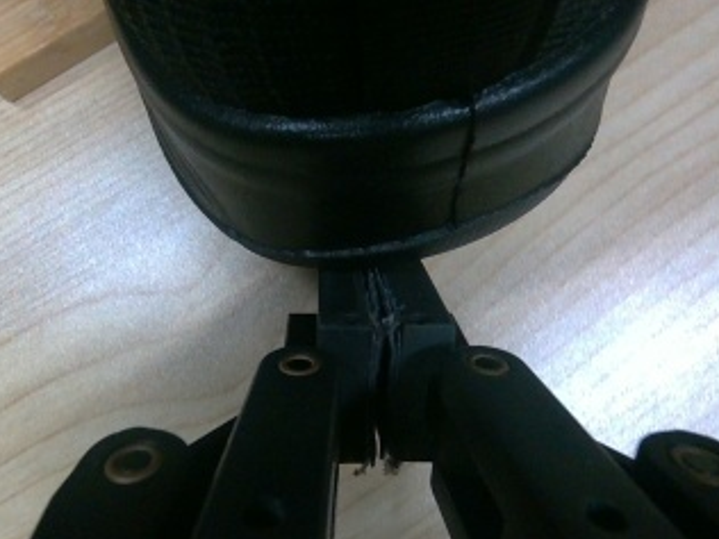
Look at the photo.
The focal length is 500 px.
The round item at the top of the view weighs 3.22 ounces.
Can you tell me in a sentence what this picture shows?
A black gripper with its fingers closed together is at the rim of a round, open black container on a light wood-grain surface.
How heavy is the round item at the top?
3.22 ounces
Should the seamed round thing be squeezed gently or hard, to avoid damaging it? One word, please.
Gently
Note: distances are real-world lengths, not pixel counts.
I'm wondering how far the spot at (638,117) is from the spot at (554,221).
3.2 cm
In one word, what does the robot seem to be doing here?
Grasping
